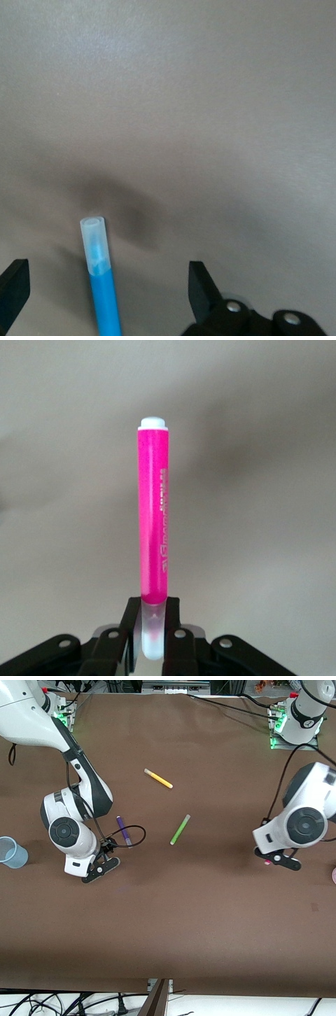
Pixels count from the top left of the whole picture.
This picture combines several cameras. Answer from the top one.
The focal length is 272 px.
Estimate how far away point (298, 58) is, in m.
0.150
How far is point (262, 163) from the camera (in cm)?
16.4
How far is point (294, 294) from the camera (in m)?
0.181
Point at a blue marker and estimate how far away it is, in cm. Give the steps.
Position in the image: (99, 275)
Opposite edges: (89, 279), (112, 275)
Span in the image = sqrt((112 - 89)^2 + (279 - 275)^2) = 23 px
Actual span ≈ 1.5 cm
Depth = focal length * actual span / span in the image = 272 * 1.5 / 23 = 17.7 cm
